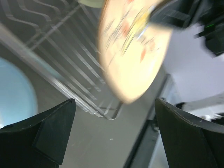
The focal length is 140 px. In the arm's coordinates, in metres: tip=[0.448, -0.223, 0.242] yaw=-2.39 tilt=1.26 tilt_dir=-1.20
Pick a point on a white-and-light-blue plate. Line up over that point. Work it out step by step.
White-and-light-blue plate: pixel (14, 96)
Spot straight below the gripper: (40, 107)
Error right in the image ≈ -0.052 m
Error up in the image ≈ 0.019 m
Image right, in the arm's axes = (cos(yaw), sin(yaw)) = (cos(-2.39), sin(-2.39)) = (-0.731, -0.683)
Image up, in the arm's axes = (-sin(yaw), cos(yaw)) = (0.683, -0.731)
Move = error right × image right + error up × image up = -0.052 × (-0.731, -0.683) + 0.019 × (0.683, -0.731) = (0.051, 0.022) m
Target = tip + move = (0.448, -0.223) + (0.051, 0.022) = (0.499, -0.201) m
Distance to move = √(0.051² + 0.022²) = 0.056 m
Lined up before the move (within 0.02 m)? 0.056 ≥ 0.02, so no
